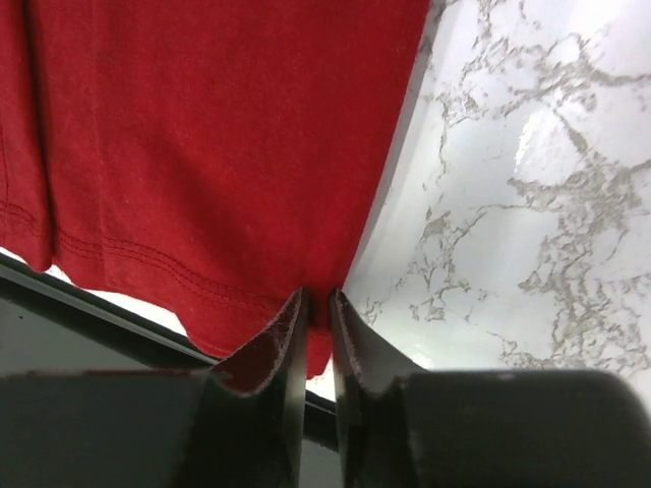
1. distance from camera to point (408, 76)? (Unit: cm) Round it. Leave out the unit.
11
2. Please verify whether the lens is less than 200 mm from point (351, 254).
yes
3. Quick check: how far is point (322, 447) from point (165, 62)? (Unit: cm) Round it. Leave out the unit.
18
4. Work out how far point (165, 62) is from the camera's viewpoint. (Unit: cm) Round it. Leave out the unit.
13
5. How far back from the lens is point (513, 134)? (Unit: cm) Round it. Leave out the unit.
11
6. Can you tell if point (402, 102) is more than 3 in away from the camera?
yes
